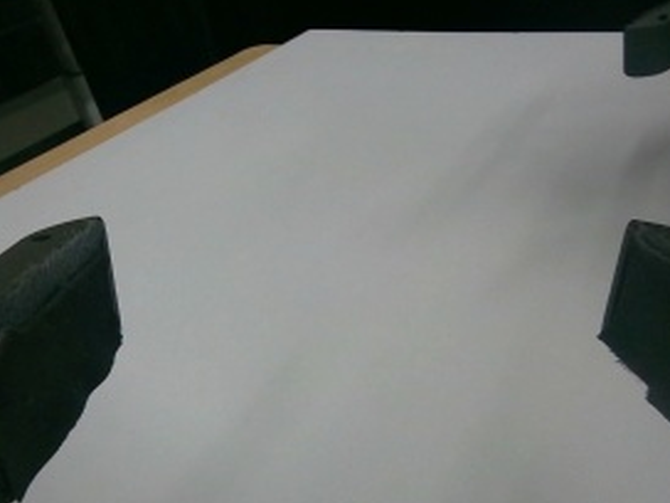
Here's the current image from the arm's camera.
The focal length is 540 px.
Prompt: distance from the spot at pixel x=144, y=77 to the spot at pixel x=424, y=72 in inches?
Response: 86.5 in

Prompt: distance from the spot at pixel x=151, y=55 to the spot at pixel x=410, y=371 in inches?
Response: 98.1 in

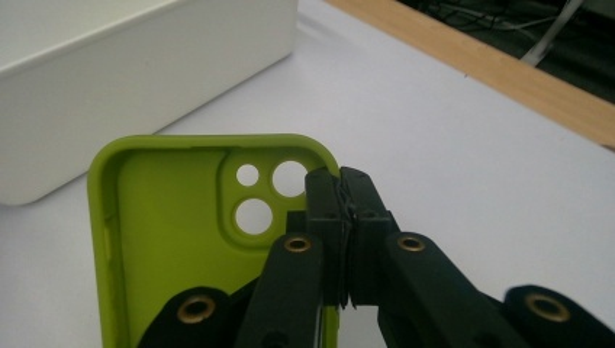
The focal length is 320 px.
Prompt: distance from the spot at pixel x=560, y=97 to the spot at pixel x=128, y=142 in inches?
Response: 15.9 in

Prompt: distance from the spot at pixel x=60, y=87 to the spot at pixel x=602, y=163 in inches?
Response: 15.4 in

